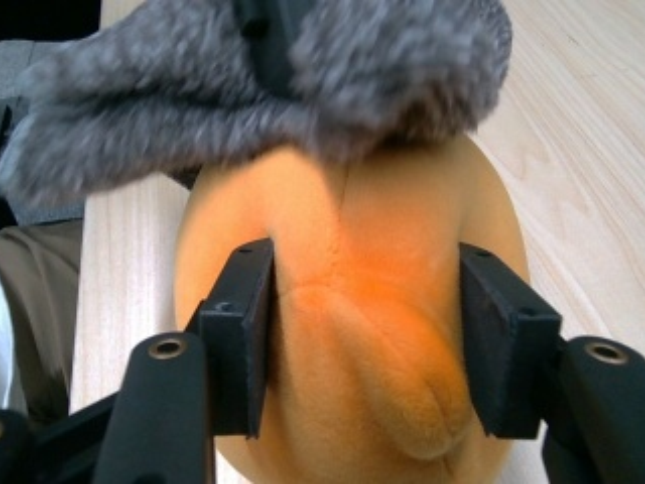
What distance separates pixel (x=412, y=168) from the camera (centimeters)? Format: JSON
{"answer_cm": 11}

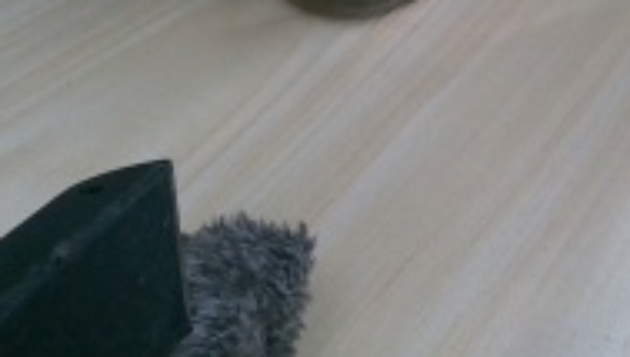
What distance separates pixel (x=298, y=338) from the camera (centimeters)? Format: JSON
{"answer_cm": 17}

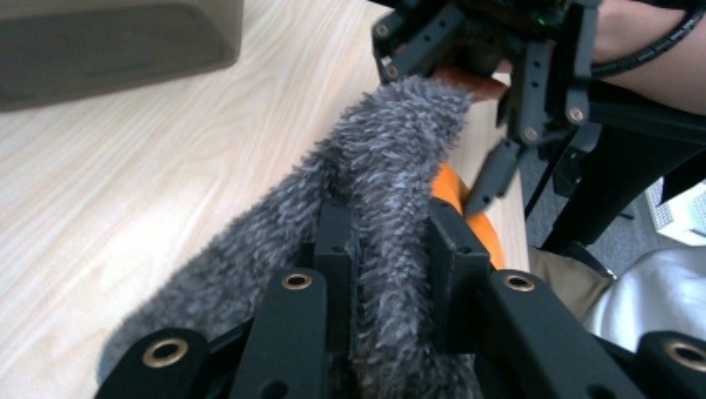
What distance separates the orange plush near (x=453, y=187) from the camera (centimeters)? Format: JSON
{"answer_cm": 16}

